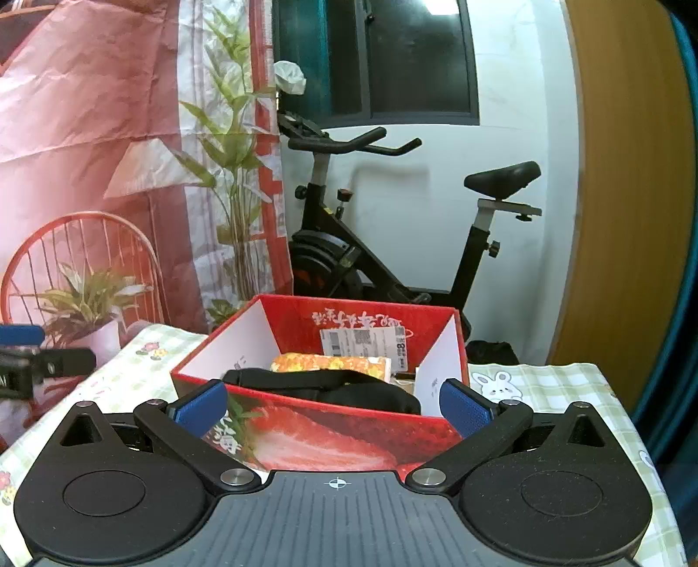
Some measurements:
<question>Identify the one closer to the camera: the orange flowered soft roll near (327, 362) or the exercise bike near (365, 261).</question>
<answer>The orange flowered soft roll.</answer>
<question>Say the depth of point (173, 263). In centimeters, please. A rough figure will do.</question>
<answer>About 75 centimeters.</answer>
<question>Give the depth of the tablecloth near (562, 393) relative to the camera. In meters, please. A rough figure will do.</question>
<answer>About 0.42 meters.</answer>
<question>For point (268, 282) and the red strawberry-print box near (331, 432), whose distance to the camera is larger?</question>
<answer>Point (268, 282).</answer>
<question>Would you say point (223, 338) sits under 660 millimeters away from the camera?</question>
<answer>Yes.</answer>
